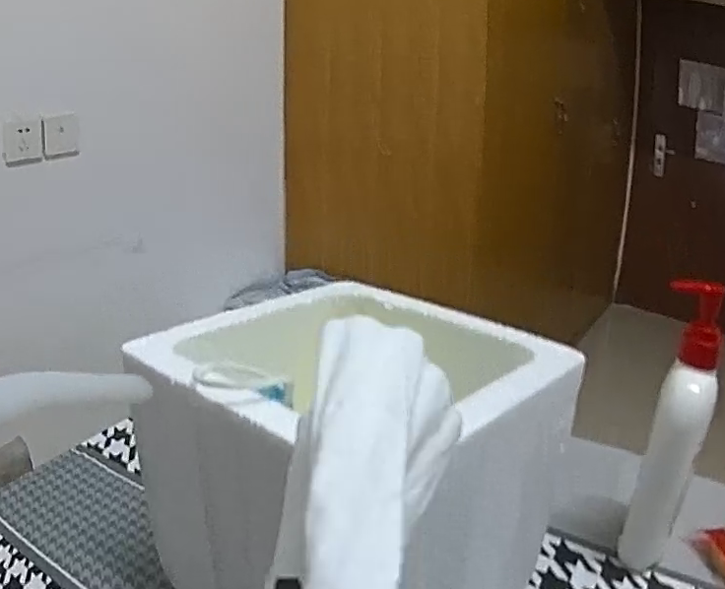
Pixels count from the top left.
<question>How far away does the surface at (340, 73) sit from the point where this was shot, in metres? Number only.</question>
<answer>1.565</answer>
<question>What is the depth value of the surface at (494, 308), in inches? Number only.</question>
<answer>67.6</answer>
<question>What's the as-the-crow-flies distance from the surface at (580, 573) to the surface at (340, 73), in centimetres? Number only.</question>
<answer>145.5</answer>
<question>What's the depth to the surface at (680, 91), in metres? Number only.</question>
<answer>3.200</answer>
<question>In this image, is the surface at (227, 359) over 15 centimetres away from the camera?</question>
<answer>yes</answer>
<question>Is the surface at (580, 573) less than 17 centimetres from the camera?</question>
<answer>no</answer>
